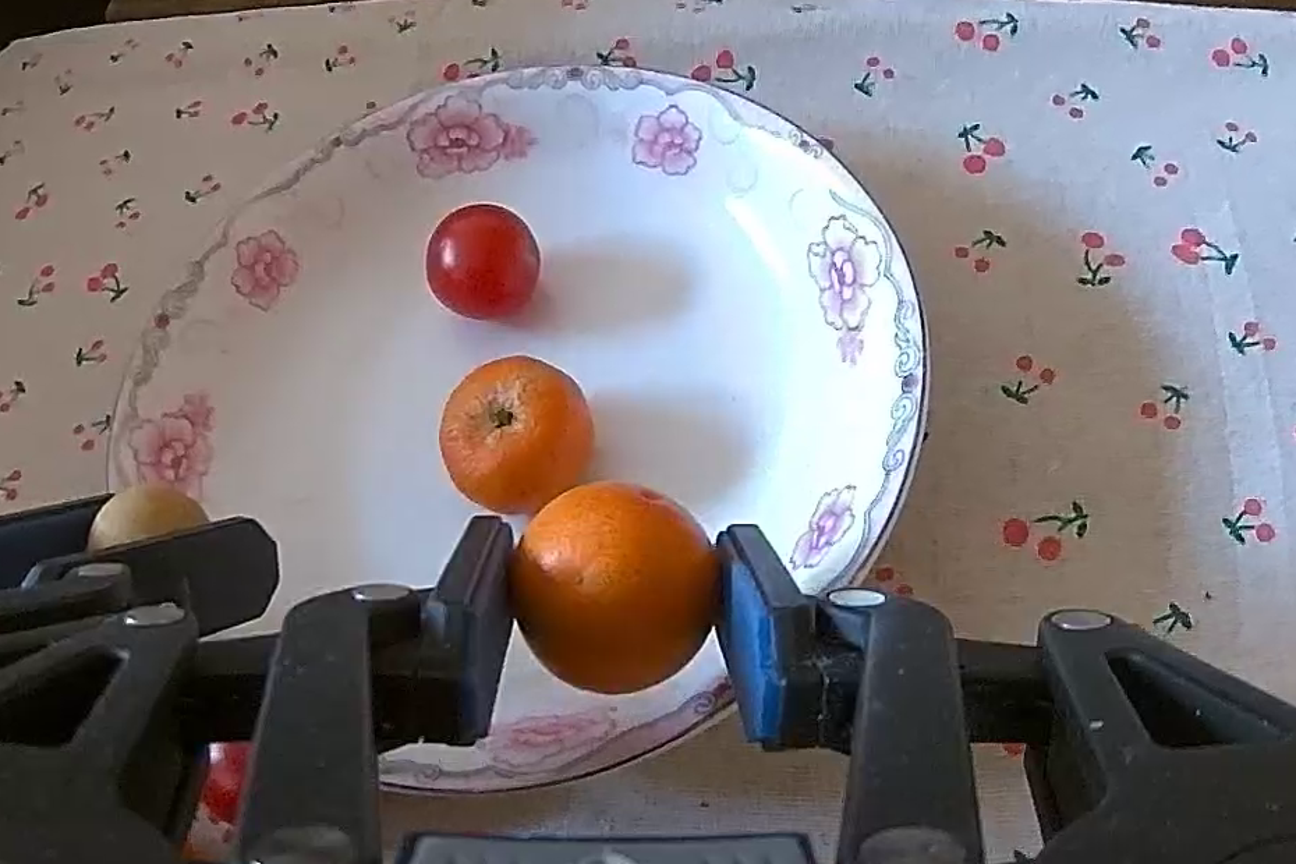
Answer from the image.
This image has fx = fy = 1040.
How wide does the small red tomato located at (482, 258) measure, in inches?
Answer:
It's about 1.1 in across.
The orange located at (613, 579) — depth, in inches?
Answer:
5.0 in from the camera.
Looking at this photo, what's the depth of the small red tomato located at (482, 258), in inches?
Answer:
Maybe 9.7 in.
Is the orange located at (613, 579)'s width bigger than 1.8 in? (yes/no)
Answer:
no
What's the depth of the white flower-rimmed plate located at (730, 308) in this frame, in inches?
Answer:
Depth: 9.7 in.
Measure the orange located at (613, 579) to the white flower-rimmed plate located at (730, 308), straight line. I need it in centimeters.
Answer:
The distance is about 12.7 cm.
